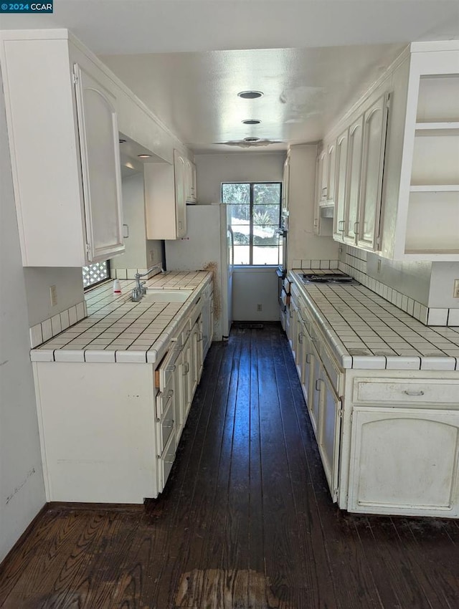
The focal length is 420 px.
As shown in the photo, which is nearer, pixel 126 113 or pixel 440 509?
pixel 440 509

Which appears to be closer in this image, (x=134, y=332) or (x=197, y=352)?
(x=134, y=332)

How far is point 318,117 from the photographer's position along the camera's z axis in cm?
336

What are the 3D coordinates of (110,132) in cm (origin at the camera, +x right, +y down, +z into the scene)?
(-64, -91, 221)

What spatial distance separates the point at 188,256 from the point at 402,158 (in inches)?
124

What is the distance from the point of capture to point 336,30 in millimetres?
1697

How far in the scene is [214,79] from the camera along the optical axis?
242 cm

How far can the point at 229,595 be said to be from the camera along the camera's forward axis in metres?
1.69

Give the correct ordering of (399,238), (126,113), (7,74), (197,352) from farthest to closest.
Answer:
1. (197,352)
2. (126,113)
3. (399,238)
4. (7,74)

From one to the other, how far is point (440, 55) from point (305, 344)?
2039 mm

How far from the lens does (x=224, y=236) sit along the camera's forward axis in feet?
16.0

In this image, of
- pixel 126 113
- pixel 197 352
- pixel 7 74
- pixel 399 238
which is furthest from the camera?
pixel 197 352

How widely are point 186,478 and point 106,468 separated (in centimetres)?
53

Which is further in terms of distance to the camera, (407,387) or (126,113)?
(126,113)

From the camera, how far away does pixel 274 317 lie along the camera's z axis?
597cm

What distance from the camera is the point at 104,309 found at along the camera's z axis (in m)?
2.86

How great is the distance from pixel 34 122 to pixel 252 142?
122 inches

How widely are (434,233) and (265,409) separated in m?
1.83

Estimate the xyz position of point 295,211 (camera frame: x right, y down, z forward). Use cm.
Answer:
(77, -107, 479)

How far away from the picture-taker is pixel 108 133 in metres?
2.19

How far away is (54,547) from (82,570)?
21cm

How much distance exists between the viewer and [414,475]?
2016 millimetres

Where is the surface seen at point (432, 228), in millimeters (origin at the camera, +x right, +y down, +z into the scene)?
(1091, -406, 2229)
